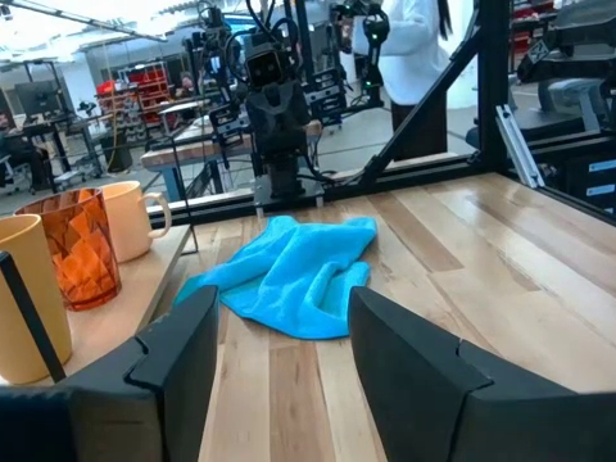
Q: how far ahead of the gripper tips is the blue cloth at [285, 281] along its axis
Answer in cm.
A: 33.4
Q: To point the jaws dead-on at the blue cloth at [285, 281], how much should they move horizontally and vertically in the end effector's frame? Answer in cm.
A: right by 2.6; down by 15.7
